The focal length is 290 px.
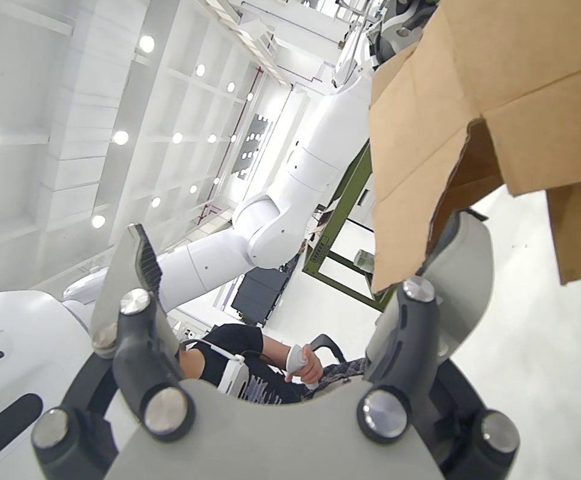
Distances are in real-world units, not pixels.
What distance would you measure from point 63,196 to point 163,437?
493.6cm

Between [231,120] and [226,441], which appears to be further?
[231,120]

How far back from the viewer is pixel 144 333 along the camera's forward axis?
0.240 ft

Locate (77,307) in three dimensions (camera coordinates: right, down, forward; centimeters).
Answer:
(-28.6, 9.0, 38.8)

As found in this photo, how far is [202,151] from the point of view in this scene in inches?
232.24

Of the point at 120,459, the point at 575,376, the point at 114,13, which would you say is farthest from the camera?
the point at 114,13

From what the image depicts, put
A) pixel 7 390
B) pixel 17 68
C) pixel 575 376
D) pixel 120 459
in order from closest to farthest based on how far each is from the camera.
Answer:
pixel 120 459
pixel 7 390
pixel 575 376
pixel 17 68

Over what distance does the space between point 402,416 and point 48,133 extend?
4847mm

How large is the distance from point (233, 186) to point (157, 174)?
74.42 inches

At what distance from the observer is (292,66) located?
5556 mm

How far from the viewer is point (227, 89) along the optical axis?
5.610 meters

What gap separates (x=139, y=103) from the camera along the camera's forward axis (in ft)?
13.514

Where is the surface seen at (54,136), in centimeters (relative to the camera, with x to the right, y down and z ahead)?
(-305.2, -131.7, 347.8)

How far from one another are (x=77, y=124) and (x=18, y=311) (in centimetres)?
439.4

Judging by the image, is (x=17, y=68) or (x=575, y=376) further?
(x=17, y=68)

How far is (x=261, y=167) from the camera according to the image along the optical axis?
6.420 m

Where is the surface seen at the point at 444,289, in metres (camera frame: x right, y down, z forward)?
(0.044, 0.014, 0.084)

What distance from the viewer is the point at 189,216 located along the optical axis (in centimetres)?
652.7

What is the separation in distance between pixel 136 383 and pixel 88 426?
2.0 cm

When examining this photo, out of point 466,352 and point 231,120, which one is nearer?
point 466,352

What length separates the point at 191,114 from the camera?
16.814ft

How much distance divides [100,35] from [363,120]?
446.4cm

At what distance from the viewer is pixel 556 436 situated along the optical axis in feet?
0.843
